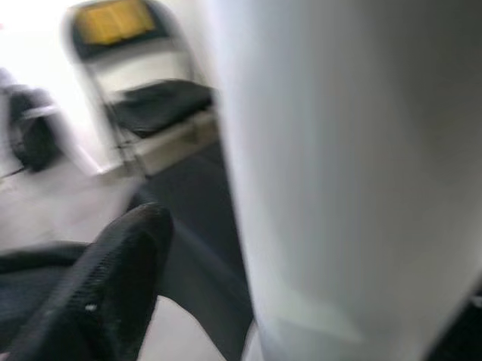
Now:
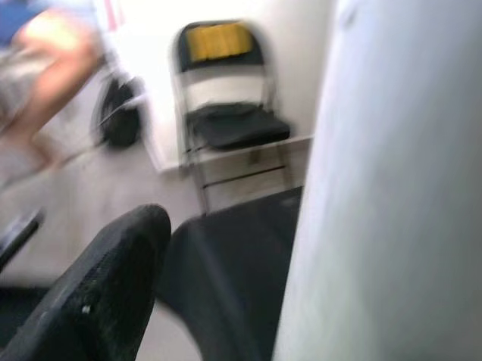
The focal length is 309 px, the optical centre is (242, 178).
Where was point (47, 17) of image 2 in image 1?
out of view
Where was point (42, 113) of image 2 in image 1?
out of view
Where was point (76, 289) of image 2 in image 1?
on the gripper
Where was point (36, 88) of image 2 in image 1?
out of view
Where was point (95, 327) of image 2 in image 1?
on the gripper
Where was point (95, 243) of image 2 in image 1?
on the gripper
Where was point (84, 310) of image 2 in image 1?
on the gripper
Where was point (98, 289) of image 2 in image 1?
on the gripper
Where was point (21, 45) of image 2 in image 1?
out of view
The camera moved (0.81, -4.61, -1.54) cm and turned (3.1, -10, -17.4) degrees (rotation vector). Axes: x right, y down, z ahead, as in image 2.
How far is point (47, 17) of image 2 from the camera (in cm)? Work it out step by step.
Match in image 1: out of view, so can't triangulate
Estimated depth ≈ 79.1 cm
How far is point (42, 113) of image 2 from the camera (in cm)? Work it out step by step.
Match in image 1: out of view, so can't triangulate
Estimated depth ≈ 86.9 cm
